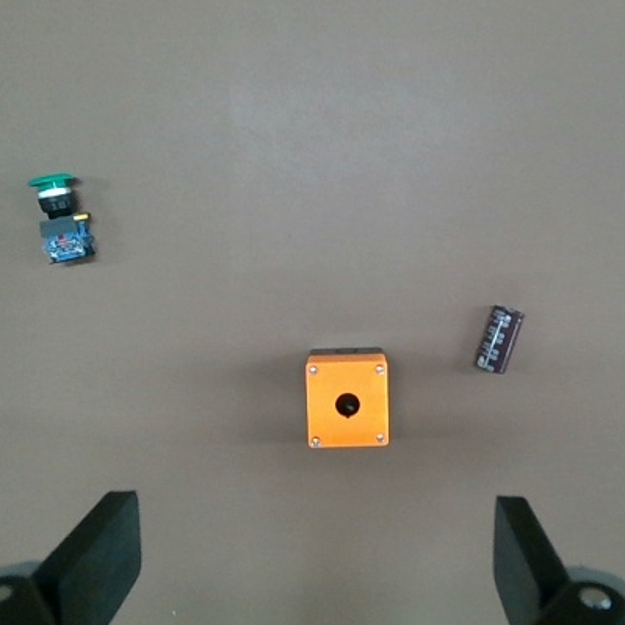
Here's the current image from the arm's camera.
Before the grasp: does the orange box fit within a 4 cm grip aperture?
No.
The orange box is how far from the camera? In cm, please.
I'd say 53.8 cm.
